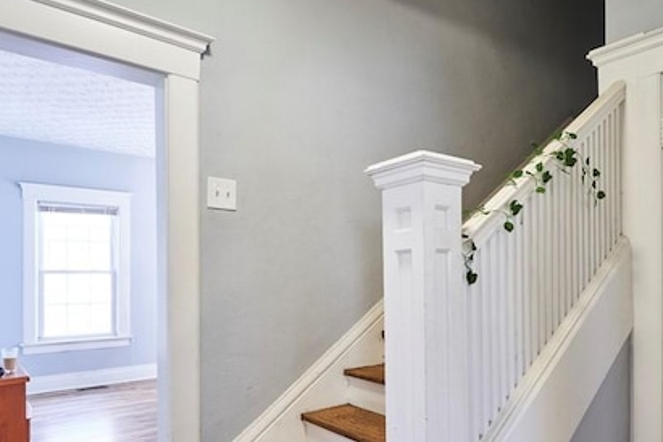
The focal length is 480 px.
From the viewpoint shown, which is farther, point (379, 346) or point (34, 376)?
point (34, 376)

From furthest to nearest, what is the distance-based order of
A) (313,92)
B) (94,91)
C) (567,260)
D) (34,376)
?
(34,376), (94,91), (313,92), (567,260)

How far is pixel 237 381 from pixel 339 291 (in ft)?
1.97

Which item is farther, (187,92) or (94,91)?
(94,91)

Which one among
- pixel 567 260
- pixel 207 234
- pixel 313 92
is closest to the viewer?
pixel 567 260

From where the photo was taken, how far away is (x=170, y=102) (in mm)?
1795

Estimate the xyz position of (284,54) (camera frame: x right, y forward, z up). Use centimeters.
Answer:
(-19, 212, 69)

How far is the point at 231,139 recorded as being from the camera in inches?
76.3

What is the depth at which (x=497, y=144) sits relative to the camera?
2927 millimetres

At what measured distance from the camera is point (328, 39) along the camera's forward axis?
7.44ft

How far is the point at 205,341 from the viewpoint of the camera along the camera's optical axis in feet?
5.87

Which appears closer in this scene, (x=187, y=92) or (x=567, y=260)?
(x=567, y=260)

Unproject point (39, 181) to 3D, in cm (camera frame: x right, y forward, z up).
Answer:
(-308, 529, 39)

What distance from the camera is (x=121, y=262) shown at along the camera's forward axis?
5.68 metres

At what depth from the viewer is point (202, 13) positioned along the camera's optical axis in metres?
1.94

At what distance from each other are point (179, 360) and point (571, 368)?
1338 mm

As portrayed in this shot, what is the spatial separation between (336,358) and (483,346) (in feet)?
3.23

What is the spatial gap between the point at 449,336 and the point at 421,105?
5.54 feet

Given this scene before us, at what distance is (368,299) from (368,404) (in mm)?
493

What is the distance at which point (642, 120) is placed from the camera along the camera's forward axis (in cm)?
181

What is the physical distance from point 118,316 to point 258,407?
170 inches

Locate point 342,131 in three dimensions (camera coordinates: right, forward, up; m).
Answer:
(0.06, 2.26, 0.40)

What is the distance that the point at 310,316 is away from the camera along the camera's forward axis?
2074 millimetres
